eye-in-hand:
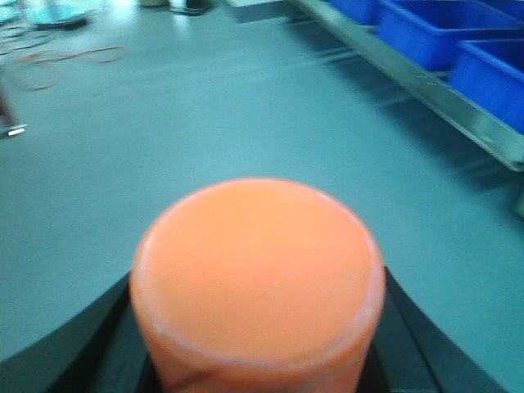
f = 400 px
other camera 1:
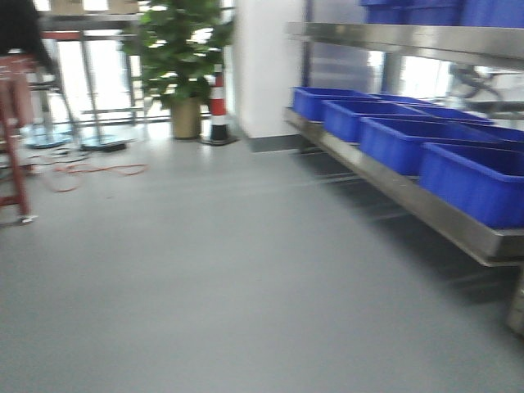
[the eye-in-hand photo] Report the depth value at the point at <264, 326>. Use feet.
About 0.2 feet
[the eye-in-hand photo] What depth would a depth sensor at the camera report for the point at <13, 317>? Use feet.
About 3.8 feet
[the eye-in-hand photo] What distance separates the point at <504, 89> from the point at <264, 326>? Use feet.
About 4.9 feet
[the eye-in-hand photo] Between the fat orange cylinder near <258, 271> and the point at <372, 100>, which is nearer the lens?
The fat orange cylinder near <258, 271>
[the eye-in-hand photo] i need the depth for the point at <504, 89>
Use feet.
About 4.3 feet
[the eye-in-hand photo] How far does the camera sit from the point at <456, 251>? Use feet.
About 4.4 feet
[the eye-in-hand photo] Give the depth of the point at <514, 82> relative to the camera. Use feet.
About 4.2 feet
